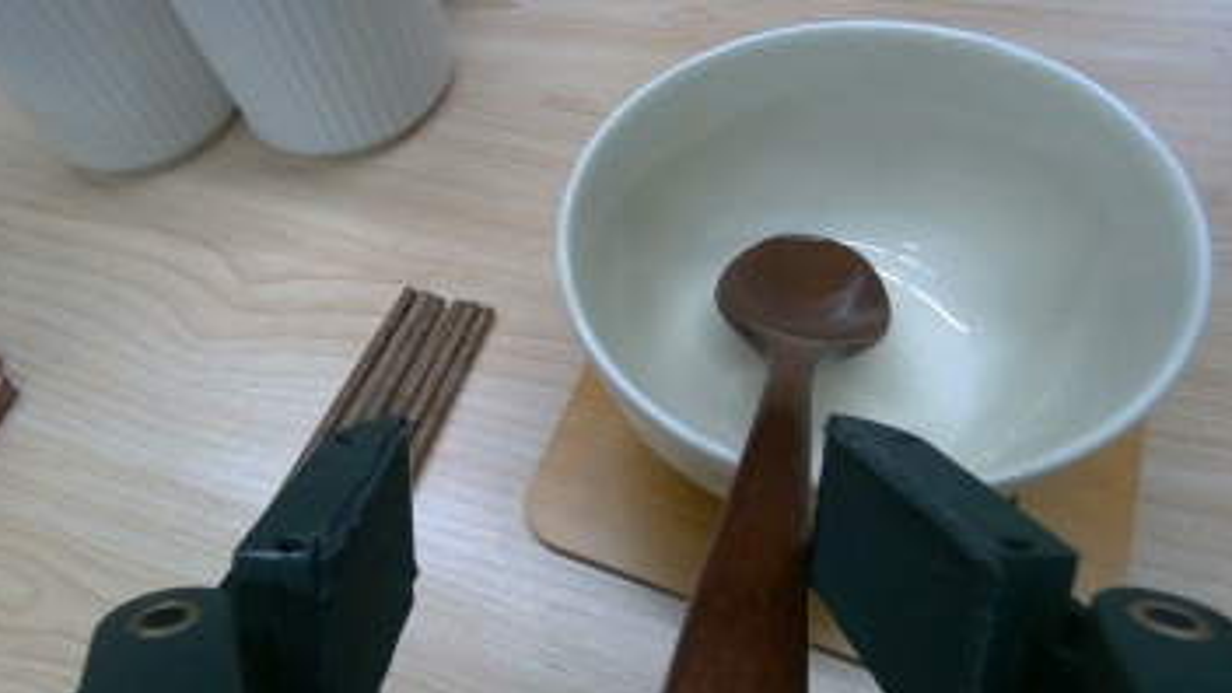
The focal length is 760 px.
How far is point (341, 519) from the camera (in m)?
0.076
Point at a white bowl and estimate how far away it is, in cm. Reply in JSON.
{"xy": [901, 138], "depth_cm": 18.9}
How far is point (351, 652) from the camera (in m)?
0.076
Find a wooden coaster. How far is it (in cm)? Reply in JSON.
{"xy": [621, 516], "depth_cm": 19.9}
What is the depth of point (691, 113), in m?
0.183
